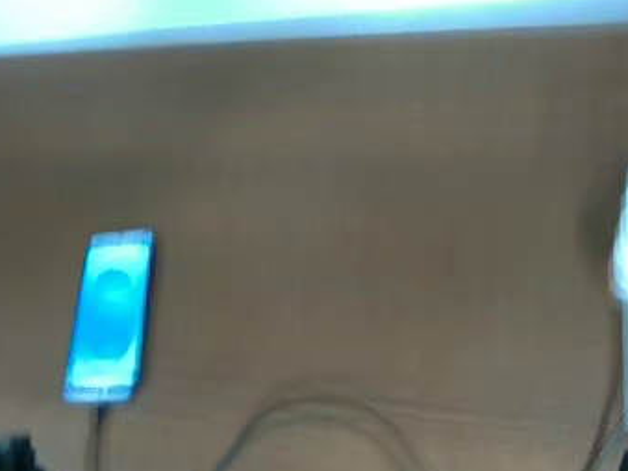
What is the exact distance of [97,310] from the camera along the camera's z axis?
592 mm

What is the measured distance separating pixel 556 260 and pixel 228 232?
31.0cm

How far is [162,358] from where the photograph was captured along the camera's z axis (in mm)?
567

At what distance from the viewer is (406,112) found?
2.011ft

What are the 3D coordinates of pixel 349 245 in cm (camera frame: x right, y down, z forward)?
(3.4, 1.0, 56.9)

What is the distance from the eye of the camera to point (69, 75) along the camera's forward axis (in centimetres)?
74.2

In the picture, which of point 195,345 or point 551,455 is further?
point 195,345

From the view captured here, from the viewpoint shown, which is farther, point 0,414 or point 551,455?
point 0,414

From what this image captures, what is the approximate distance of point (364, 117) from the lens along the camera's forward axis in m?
0.622

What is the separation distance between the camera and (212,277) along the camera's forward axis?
1.932 ft

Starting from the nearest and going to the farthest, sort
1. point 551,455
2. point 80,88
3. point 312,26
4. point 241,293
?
point 551,455 < point 241,293 < point 312,26 < point 80,88

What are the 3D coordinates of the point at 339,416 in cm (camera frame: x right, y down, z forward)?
(2.3, 15.4, 50.8)

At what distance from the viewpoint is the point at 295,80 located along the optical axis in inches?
26.00

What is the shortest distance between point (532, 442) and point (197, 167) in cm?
41.9

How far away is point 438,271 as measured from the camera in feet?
1.768

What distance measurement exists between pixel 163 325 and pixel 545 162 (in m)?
0.393

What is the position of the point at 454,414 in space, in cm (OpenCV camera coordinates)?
(11.6, 14.7, 48.7)

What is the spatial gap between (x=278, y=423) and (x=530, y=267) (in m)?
0.258

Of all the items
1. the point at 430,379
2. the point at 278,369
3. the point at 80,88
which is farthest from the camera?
the point at 80,88

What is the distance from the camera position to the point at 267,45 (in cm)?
68.9

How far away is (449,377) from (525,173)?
20.4 cm

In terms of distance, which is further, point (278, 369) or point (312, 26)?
point (312, 26)

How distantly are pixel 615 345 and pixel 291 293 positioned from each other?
0.282 meters
